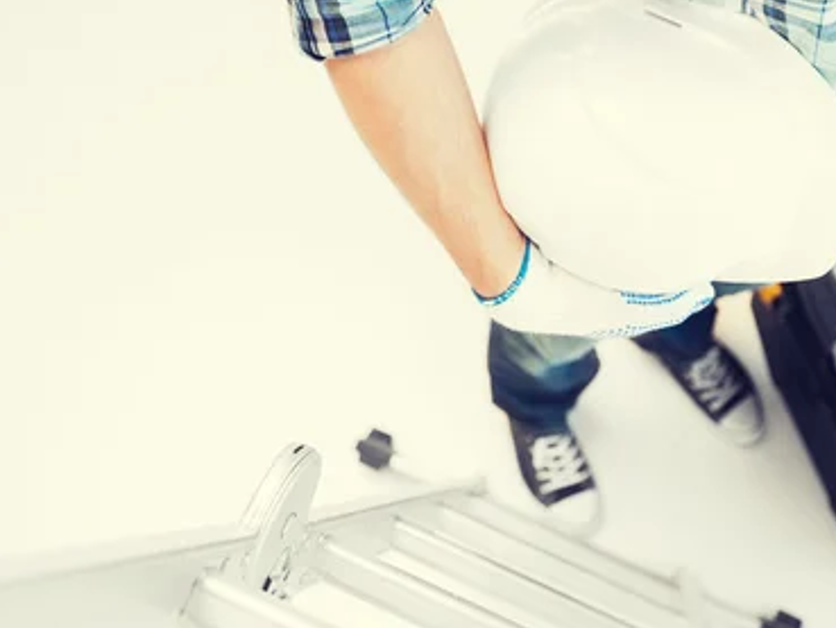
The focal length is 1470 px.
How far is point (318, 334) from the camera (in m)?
1.882
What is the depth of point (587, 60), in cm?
108.0
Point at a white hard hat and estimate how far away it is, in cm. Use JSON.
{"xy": [669, 141], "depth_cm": 109.0}
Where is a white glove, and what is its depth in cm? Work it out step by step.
Position in the image: (585, 304)
Opposite edges: (479, 298), (712, 300)
Size in pixels = √((712 - 479)² + (300 - 298)²) = 233 px
Actual size ≈ 19.5 cm
Depth = focal length · actual size / size in pixels = 1470 · 19.5 / 233 = 123.0 cm
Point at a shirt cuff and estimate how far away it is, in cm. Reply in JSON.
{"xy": [356, 12], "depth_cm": 96.2}
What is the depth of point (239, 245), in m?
1.939
